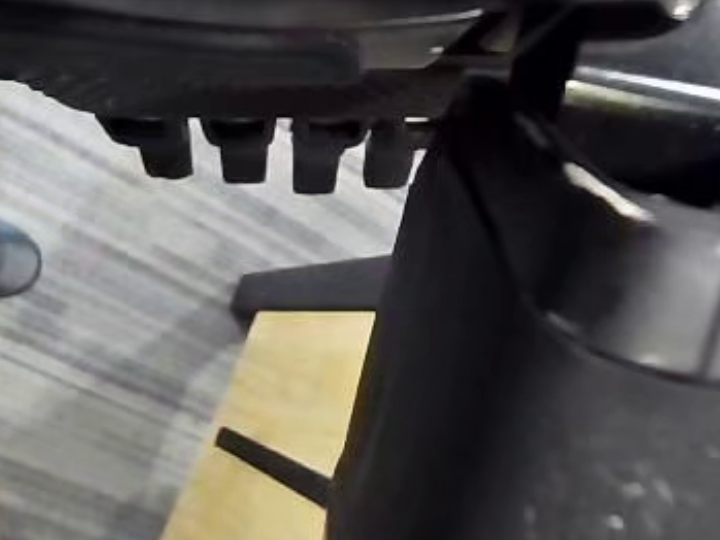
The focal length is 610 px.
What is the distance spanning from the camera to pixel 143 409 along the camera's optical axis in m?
0.609

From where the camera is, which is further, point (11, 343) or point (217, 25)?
point (11, 343)

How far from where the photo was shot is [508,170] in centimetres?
5.5

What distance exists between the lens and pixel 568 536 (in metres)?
0.054

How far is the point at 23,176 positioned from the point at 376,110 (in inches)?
22.17

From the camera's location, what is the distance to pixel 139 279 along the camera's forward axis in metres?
0.603

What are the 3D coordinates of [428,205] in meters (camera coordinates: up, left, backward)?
(0.007, -0.007, -0.068)

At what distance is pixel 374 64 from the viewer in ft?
0.201

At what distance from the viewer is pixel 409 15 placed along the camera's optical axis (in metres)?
0.051

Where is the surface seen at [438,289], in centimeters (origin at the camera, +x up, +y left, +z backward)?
(-0.2, -0.8, -6.3)

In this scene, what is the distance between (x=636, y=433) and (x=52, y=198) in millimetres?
602

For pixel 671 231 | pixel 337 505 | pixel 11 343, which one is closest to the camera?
pixel 671 231

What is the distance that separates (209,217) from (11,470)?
30.4cm

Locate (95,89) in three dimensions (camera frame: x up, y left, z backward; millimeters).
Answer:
(22, 32, -69)

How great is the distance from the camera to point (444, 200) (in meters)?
0.064

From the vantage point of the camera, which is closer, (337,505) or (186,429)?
(337,505)

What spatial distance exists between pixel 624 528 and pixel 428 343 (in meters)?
0.022

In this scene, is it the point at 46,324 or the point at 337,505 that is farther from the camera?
the point at 46,324

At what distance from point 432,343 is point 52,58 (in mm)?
48

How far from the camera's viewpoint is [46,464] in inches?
22.11

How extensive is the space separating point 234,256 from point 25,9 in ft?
2.019

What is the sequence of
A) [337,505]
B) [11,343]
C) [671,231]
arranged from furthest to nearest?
[11,343], [337,505], [671,231]

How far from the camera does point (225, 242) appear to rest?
0.650 m
